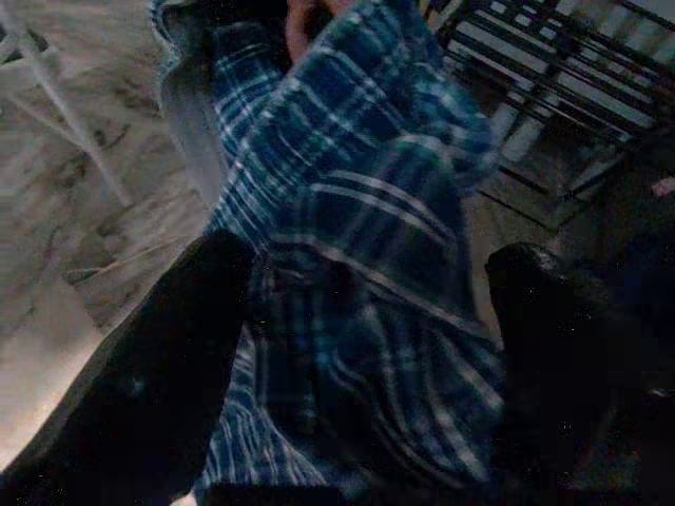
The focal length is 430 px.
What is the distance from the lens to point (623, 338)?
64 millimetres

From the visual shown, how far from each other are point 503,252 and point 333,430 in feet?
0.170

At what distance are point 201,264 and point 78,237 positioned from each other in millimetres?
933

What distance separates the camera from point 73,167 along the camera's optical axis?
94.5 centimetres

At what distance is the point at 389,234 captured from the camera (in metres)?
0.084

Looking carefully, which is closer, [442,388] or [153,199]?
[442,388]

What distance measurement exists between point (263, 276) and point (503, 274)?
0.176 ft

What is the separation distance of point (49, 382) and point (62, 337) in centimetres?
7.9

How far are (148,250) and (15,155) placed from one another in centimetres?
37.6

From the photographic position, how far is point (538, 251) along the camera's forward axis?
9.0 cm

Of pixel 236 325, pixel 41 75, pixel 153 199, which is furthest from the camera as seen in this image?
pixel 153 199

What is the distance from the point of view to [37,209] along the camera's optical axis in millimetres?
877

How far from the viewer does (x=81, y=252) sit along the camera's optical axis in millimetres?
852

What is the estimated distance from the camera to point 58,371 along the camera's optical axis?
730 millimetres

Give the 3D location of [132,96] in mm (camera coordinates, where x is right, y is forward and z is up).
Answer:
(-528, 1093, 394)

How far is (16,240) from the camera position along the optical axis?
0.834 meters

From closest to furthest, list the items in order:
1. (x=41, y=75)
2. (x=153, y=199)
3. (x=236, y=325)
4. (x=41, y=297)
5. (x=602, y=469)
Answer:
(x=602, y=469), (x=236, y=325), (x=41, y=75), (x=41, y=297), (x=153, y=199)

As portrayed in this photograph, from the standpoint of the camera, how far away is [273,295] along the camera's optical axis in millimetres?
97

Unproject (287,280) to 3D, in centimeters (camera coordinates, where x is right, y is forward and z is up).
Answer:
(-1.1, 9.5, -0.7)

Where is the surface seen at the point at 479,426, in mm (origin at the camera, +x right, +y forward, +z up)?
(27, 81, -34)

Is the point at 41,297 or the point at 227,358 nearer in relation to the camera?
the point at 227,358

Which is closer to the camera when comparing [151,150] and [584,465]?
[584,465]

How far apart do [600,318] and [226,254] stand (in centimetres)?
6.8
